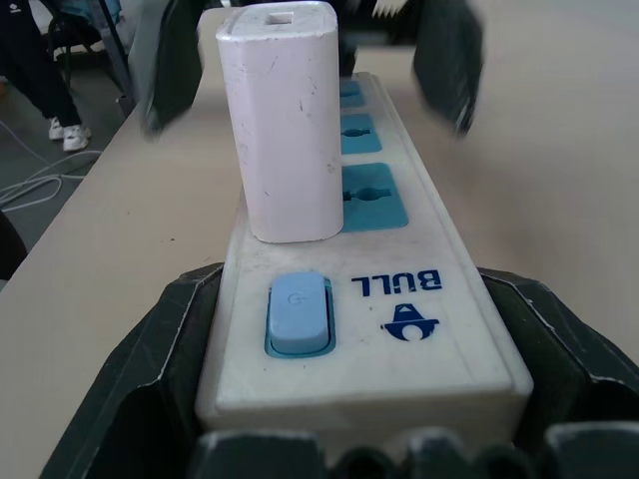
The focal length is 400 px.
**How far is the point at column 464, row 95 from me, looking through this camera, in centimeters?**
10.4 centimeters.

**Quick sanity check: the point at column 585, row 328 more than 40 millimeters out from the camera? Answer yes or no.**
Yes.

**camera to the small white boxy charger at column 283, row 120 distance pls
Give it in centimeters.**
7.5 centimeters.

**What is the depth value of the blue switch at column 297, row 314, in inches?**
2.8 inches.

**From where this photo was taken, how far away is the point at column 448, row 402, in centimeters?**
6.3 centimeters.

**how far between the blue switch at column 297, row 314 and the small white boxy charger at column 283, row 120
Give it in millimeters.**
36 millimeters.

